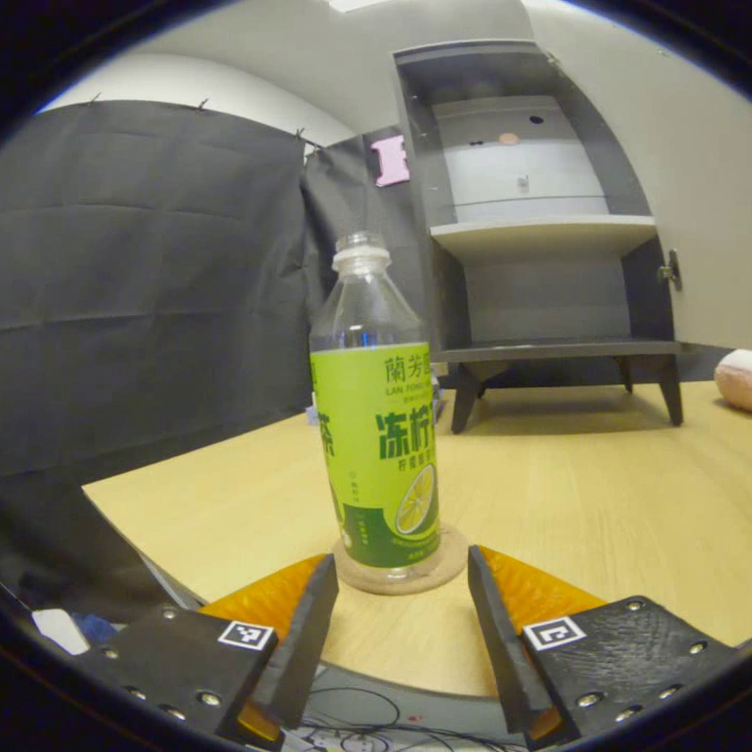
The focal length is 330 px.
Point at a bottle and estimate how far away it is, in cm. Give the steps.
Position in the image: (370, 341)
Endpoints: (317, 419), (433, 407)
Size in the image = sqrt((433 - 317)^2 + (419 - 407)^2) = 117 px
Actual size: about 5.6 cm
Depth = focal length * actual size / size in the image = 330 * 5.6 / 117 = 15.8 cm
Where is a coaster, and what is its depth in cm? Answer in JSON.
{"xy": [402, 581], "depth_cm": 15.8}
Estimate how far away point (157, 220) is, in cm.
66.7
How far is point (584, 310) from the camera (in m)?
0.584
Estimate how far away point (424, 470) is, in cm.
15.9
